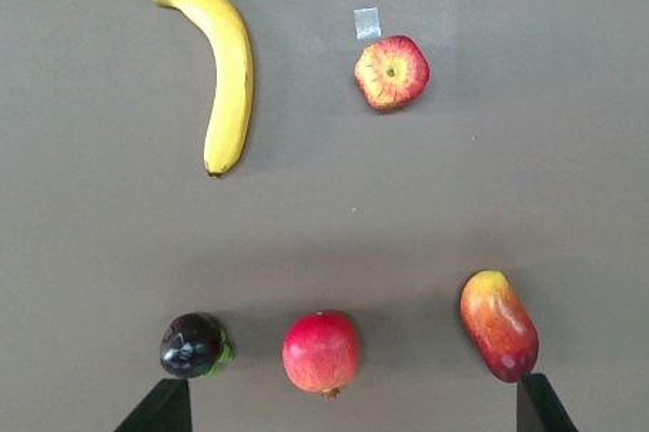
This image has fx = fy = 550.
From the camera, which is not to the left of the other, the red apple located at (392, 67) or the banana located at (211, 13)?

The red apple

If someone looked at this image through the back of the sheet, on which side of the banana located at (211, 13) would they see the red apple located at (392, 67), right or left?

Left

